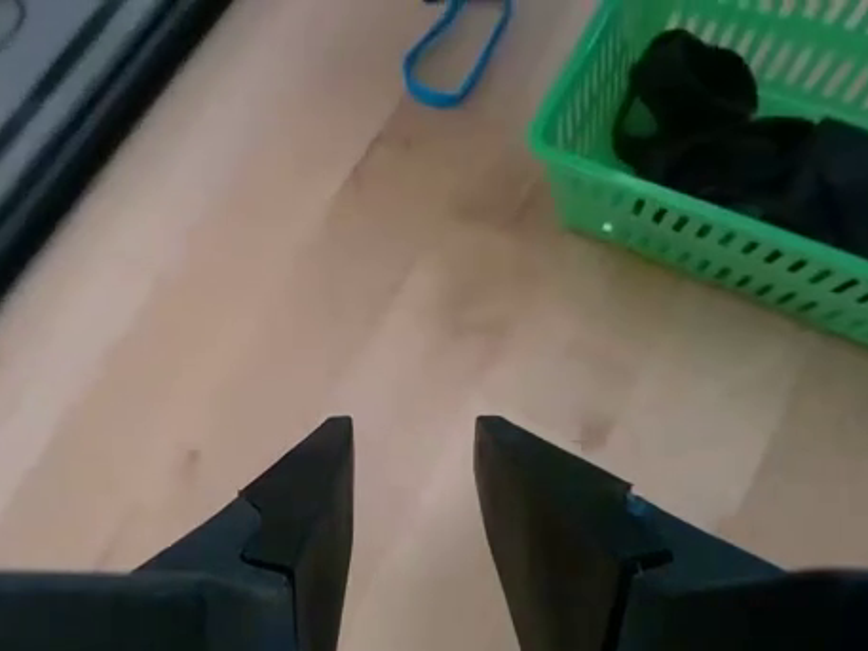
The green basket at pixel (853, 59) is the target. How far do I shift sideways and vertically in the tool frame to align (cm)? 16.6 centimetres to the right, then 7.8 centimetres up
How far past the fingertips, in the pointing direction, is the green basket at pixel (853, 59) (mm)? 143 millimetres
